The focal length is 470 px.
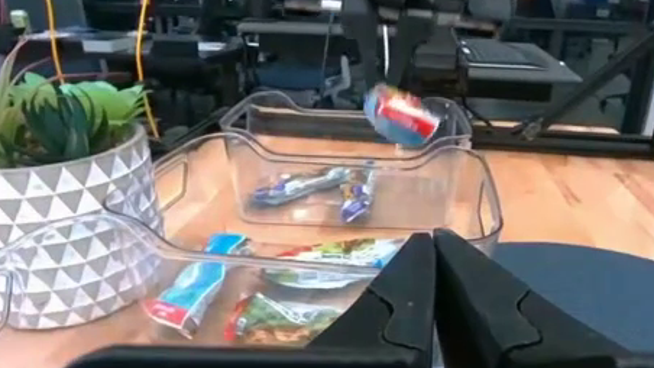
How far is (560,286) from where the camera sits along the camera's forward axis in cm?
39.2

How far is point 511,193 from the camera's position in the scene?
1.894 feet

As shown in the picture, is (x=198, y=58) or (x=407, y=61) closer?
(x=407, y=61)

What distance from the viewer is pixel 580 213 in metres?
0.524

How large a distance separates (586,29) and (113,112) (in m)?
3.809

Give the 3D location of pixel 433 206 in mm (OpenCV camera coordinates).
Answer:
(112, 23, 486)

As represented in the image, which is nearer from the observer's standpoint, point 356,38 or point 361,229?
point 356,38

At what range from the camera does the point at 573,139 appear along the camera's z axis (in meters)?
0.731

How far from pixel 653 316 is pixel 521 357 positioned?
0.393 meters

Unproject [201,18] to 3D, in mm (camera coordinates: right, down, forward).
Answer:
(-791, -1061, 3045)

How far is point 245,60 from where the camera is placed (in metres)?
1.212

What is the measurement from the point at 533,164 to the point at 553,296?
337mm

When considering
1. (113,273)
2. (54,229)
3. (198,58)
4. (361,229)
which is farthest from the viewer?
(198,58)

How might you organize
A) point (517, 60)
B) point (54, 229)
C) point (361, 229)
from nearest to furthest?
point (54, 229), point (361, 229), point (517, 60)

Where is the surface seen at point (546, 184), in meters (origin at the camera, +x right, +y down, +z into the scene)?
(0.295, 0.001, 0.602)

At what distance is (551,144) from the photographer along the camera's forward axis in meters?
0.711

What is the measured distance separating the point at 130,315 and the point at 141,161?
11.7cm

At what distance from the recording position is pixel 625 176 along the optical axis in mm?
628

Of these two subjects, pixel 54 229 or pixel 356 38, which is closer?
pixel 54 229

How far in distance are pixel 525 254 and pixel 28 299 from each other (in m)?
0.412

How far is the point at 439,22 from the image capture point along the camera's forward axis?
0.357 m

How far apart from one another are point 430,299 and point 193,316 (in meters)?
0.305

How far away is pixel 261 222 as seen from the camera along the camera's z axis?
516mm
